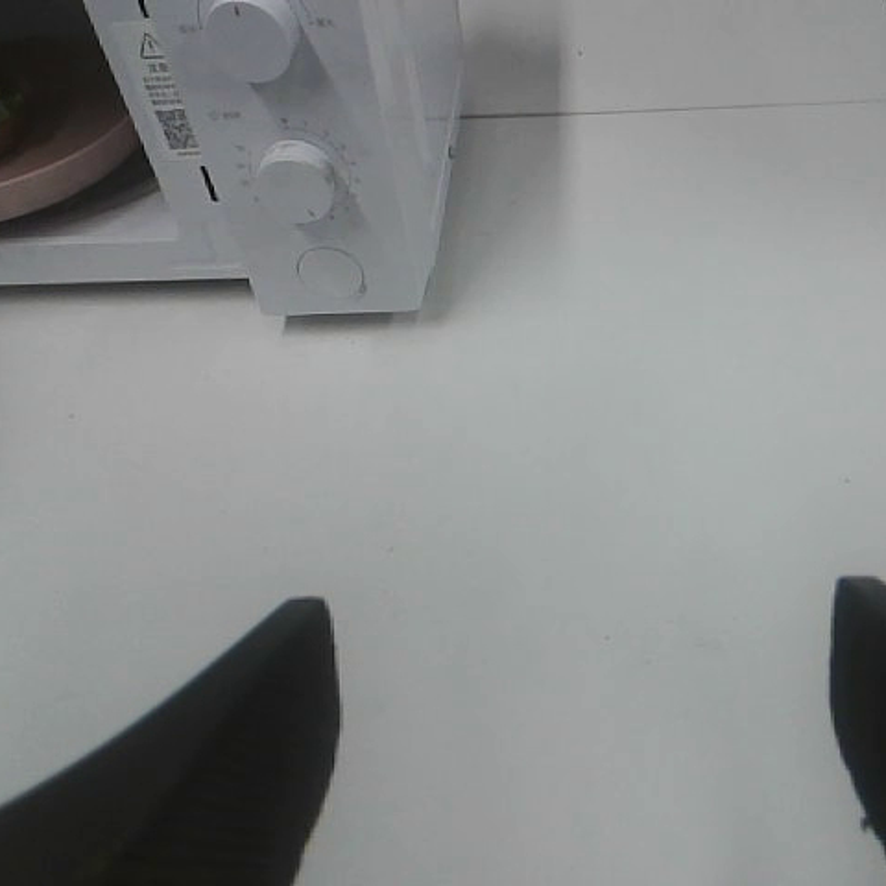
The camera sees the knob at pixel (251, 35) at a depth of 382 mm.
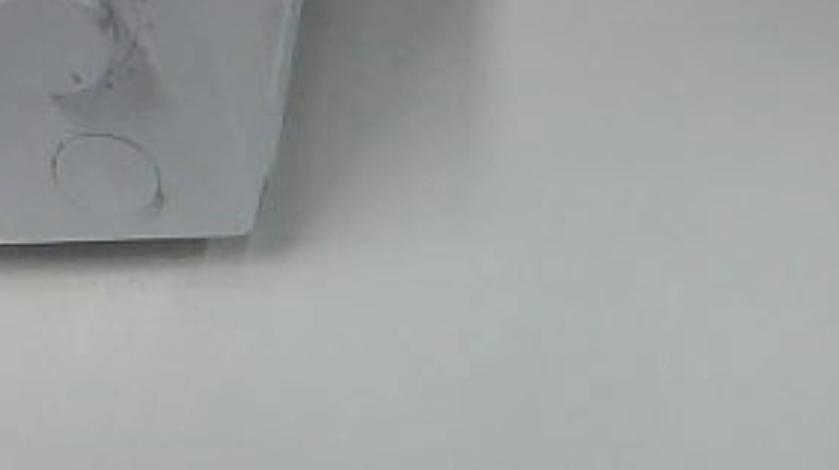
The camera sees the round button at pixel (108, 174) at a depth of 493 mm.
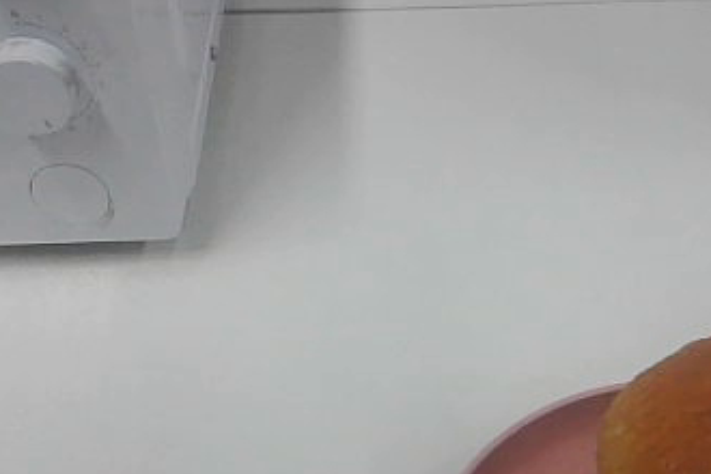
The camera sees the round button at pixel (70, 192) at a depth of 486 mm.
